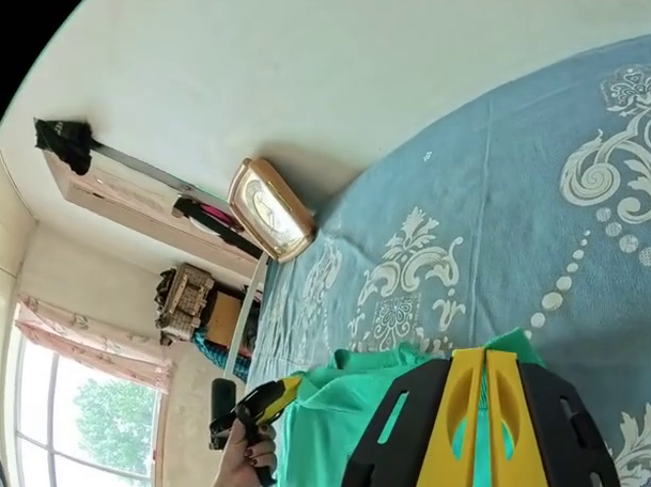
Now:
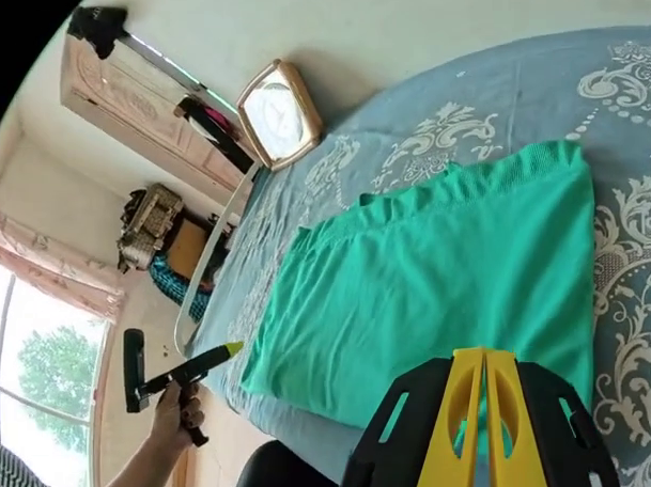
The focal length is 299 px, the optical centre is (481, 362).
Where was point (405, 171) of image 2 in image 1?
[375, 321]
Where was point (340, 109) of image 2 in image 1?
[328, 195]
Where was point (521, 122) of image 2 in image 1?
[488, 257]
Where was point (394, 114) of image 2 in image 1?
[369, 218]
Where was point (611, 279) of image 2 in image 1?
out of view
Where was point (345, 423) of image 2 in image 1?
out of view
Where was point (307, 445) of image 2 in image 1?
out of view
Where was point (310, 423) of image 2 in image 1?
out of view
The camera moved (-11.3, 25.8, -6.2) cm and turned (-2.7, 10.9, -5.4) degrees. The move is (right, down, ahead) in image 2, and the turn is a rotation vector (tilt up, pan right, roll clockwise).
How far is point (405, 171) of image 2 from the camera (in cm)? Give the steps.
Match in image 1: (375, 321)
Lens distortion: too large to triangulate
Estimated depth ≈ 50.5 cm
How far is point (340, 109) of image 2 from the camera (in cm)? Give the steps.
Match in image 1: (328, 195)
Lens distortion: too large to triangulate
Estimated depth ≈ 80.3 cm
